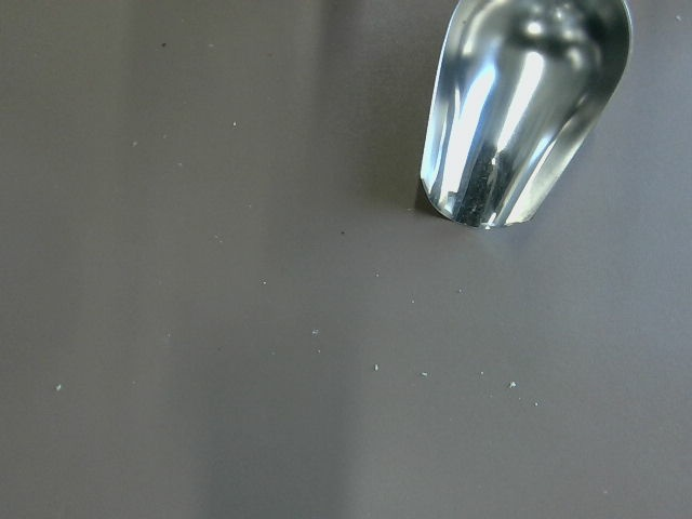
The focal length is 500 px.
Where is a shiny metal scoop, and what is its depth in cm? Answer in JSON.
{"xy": [524, 108], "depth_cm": 28.3}
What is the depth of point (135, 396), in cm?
30.8
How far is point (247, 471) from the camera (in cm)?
30.2
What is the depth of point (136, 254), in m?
0.313
